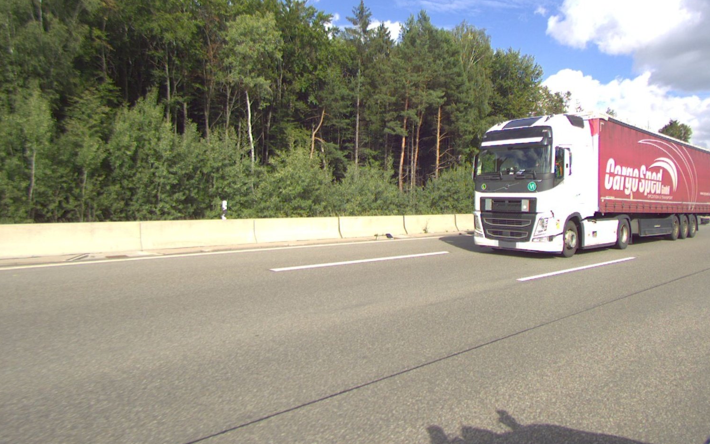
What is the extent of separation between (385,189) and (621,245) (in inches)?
1059

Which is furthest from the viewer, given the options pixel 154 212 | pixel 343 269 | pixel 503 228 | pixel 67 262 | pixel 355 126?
pixel 355 126

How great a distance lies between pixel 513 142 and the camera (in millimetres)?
12766

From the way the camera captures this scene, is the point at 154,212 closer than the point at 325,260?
No

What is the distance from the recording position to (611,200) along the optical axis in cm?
1409

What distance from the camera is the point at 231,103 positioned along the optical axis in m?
41.2

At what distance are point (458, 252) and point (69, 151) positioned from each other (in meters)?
23.0

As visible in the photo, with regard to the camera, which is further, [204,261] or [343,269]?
[204,261]

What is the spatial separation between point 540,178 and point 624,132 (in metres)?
4.69

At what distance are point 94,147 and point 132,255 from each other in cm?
1638

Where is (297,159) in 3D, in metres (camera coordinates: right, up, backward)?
(-4.34, 4.55, -35.52)

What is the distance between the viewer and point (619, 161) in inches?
569

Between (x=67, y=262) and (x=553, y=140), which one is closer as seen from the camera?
(x=67, y=262)

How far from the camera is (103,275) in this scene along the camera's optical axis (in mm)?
8967

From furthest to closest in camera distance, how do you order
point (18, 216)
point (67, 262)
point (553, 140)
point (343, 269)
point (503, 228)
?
1. point (18, 216)
2. point (503, 228)
3. point (553, 140)
4. point (67, 262)
5. point (343, 269)

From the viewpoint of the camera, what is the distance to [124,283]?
815cm

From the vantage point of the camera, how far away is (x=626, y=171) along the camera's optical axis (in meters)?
14.7

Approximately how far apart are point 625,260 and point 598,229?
2.41 metres

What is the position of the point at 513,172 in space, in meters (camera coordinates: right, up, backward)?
(4.37, 1.31, -12.90)

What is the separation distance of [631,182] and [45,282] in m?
16.1

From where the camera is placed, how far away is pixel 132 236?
41.6 ft

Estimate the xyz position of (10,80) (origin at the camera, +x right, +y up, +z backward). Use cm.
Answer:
(-2244, 887, -3005)

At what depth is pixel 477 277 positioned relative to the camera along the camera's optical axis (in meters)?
9.17
